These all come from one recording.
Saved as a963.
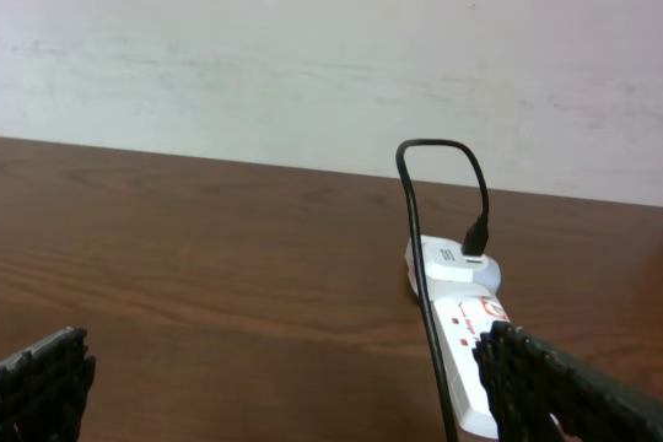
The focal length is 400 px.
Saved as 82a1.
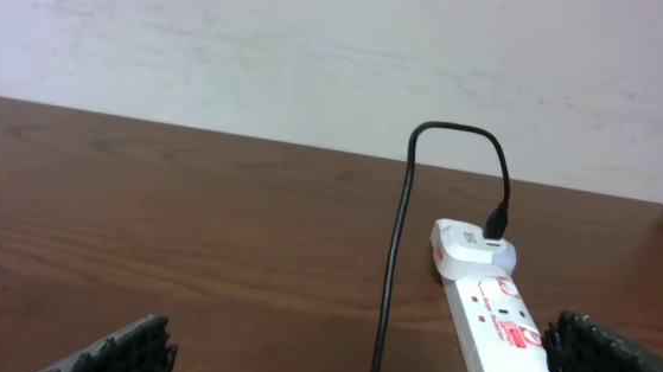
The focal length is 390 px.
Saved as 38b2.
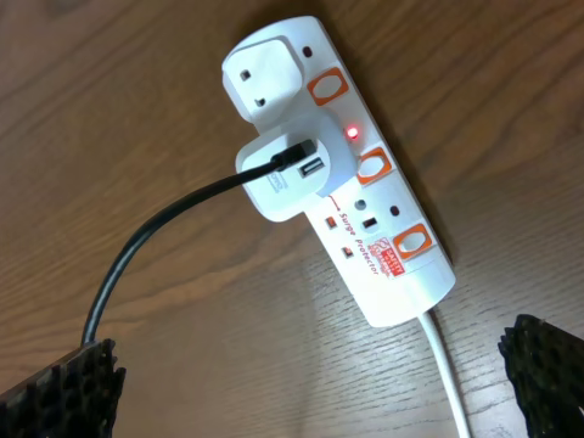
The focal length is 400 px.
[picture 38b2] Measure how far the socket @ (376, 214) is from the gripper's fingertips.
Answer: 163 mm
